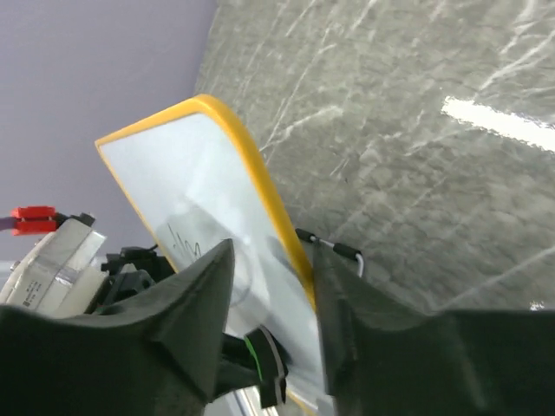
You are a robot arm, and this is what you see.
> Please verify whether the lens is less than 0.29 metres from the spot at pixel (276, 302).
yes
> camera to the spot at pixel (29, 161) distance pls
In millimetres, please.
665 millimetres
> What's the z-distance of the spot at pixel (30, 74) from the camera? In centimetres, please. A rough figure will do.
60 centimetres
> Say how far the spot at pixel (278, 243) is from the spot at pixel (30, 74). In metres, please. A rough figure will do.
0.70 metres
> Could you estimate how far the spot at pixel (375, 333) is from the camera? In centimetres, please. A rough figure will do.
4 centimetres
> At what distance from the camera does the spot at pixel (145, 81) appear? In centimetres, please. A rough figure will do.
69 centimetres
